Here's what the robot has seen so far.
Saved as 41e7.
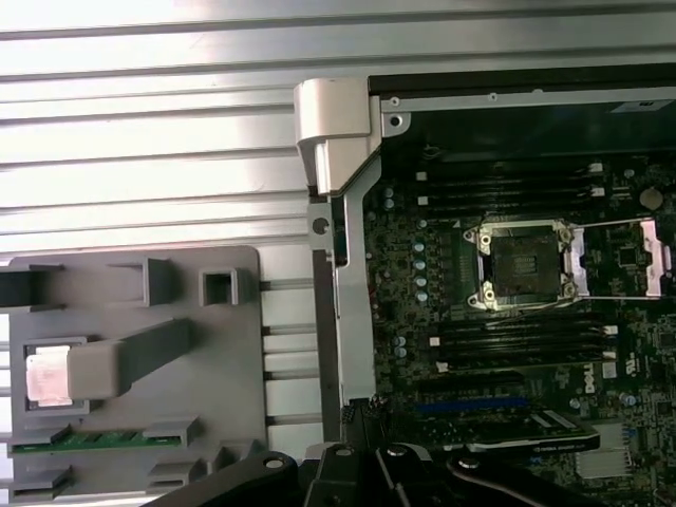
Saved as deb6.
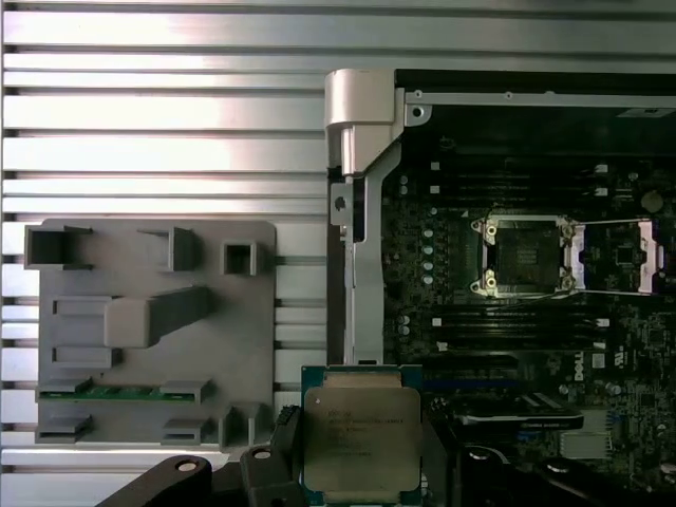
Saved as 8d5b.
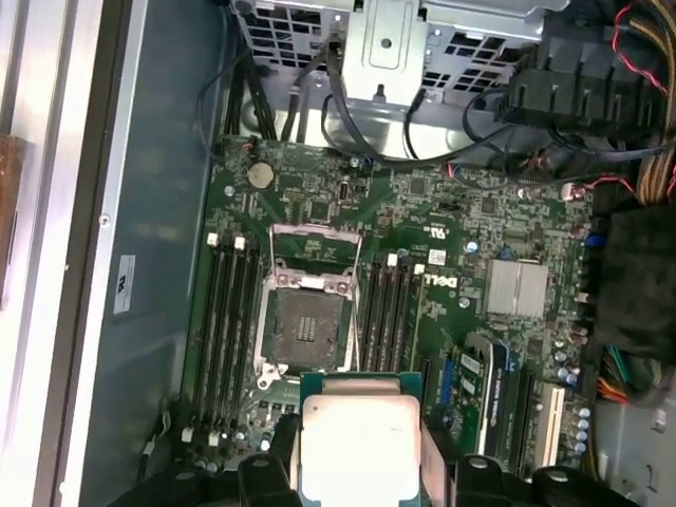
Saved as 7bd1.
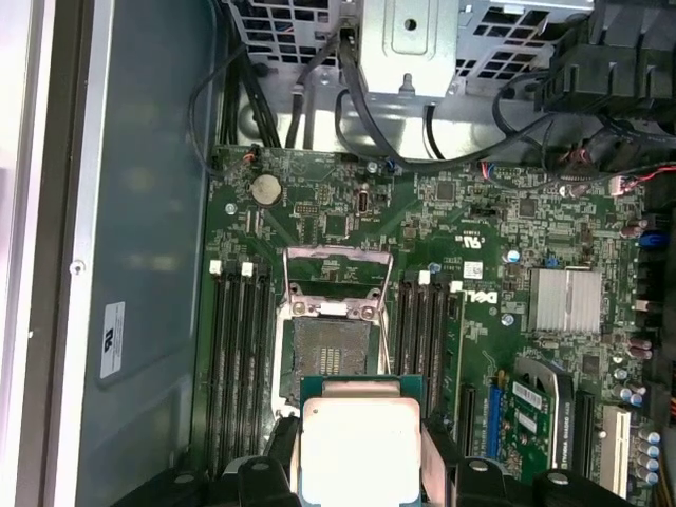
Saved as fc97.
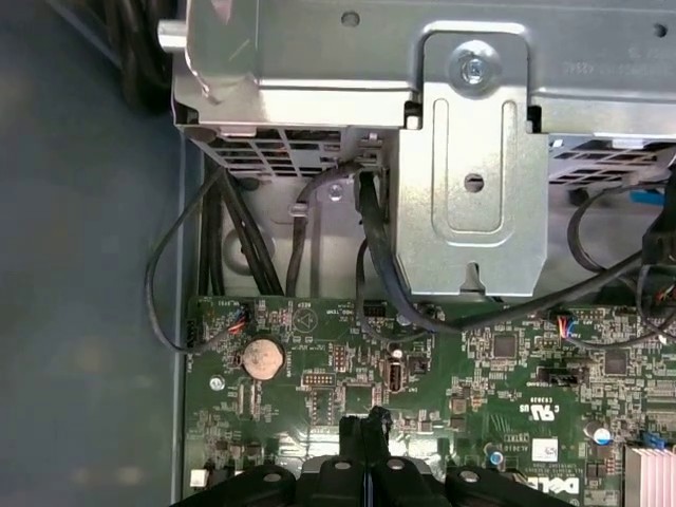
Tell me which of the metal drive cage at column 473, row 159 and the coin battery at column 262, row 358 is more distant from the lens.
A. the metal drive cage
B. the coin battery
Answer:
B
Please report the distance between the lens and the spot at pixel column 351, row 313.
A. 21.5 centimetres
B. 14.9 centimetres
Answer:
A
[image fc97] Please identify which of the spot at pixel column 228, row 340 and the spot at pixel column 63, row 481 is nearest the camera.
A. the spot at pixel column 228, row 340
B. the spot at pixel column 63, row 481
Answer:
B
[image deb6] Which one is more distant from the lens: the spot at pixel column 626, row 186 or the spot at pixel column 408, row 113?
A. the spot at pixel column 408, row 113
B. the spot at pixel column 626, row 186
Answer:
B
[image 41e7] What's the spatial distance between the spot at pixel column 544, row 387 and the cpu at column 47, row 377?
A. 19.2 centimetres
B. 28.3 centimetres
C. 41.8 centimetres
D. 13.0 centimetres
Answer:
C
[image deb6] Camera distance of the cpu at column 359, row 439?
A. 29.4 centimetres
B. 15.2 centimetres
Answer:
B
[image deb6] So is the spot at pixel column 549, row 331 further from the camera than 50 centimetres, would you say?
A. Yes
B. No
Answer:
B
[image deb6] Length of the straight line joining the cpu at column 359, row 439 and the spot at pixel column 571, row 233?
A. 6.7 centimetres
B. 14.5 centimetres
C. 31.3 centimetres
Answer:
C
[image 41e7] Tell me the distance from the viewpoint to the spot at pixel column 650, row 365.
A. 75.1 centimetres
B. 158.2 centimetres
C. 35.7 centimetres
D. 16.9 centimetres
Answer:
C
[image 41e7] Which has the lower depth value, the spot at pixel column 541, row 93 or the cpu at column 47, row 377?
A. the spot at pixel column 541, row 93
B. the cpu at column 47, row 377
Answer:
A
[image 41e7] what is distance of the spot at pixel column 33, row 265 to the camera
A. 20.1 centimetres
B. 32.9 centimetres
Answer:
B
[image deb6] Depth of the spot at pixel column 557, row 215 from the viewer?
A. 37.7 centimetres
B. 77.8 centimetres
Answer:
A
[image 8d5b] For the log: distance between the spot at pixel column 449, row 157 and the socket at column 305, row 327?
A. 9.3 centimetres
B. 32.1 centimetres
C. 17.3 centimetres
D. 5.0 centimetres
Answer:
C
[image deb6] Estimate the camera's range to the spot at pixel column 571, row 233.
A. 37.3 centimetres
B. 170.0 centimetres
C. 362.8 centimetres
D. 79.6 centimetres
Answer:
A
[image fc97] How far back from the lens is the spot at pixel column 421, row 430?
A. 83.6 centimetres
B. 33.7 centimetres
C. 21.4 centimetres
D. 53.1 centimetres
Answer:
C
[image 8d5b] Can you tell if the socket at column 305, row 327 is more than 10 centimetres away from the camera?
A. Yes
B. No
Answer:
A
